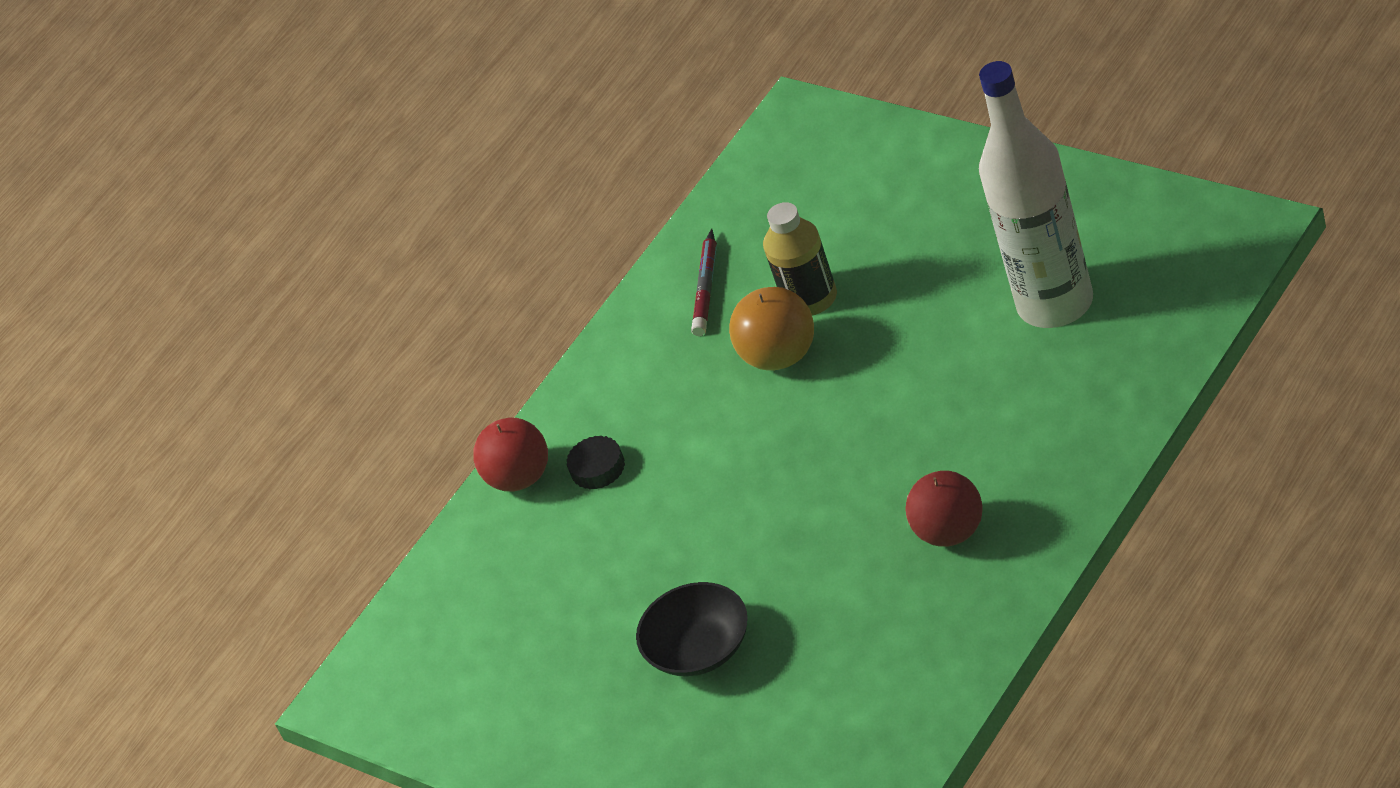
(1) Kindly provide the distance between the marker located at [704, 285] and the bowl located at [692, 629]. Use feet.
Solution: approx 1.4 feet
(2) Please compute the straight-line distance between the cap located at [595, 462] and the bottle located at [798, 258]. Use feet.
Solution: Straight line: 0.9 feet.
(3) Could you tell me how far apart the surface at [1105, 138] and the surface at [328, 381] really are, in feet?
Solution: Roughly 3.6 feet in a straight line.
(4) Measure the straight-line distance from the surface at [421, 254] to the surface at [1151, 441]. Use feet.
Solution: Roughly 6.1 feet in a straight line.
